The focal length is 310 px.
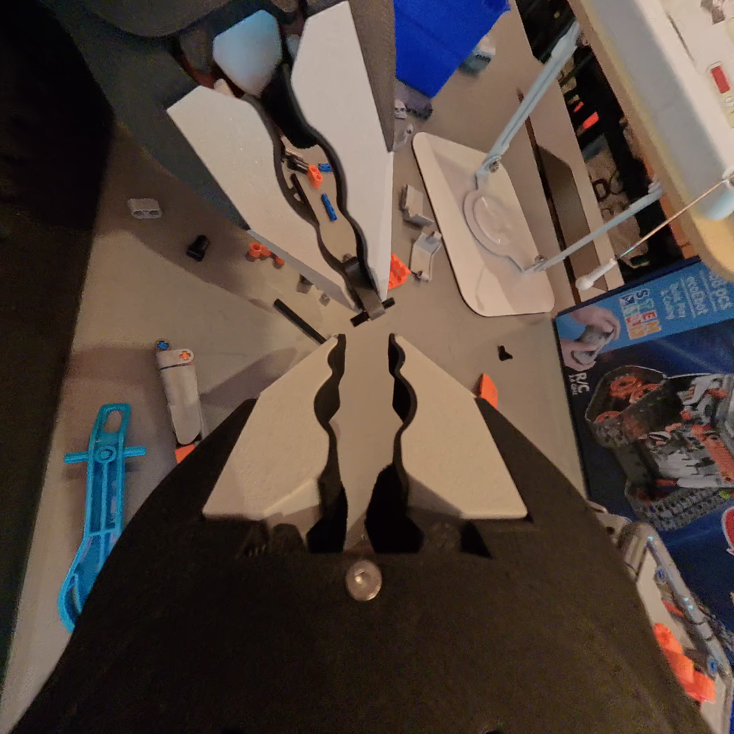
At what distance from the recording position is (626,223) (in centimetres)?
215.3

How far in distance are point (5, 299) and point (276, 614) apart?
0.178 meters

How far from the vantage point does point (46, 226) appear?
14.8 cm

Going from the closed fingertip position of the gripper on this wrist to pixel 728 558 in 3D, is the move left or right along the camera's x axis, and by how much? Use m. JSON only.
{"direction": "right", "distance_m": 0.269}

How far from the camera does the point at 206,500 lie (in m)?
0.065

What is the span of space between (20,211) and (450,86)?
1.625 feet

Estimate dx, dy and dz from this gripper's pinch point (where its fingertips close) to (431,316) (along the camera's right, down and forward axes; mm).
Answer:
(58, -31, 129)

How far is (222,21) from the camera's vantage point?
9.2 cm

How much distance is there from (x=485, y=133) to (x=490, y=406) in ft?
1.627

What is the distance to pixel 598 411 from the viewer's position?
1.047 feet

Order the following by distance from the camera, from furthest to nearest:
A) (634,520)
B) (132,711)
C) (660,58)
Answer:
(634,520), (660,58), (132,711)

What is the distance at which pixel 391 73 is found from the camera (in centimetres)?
10.4

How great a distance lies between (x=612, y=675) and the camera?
40 mm

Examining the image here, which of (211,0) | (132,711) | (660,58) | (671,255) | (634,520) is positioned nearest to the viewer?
(132,711)

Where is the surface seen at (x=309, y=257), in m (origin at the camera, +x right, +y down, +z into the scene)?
(-0.025, -0.047, 0.133)

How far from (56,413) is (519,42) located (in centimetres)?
92.5

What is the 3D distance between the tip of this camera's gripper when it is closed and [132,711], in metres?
0.132

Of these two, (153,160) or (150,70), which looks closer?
(150,70)

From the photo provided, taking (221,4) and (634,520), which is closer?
(221,4)

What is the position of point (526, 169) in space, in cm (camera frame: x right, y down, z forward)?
(23.9, -29.5, 46.1)

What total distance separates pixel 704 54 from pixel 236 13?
0.905 ft

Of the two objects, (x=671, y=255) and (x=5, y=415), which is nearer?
(x=5, y=415)

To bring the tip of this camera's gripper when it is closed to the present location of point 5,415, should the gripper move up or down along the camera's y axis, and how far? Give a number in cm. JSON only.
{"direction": "down", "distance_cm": 3.4}

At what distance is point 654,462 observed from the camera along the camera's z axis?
274mm

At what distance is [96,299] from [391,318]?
19.0cm

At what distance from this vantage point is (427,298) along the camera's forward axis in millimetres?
286

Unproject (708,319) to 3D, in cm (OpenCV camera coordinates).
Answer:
(29.0, -4.0, 26.1)
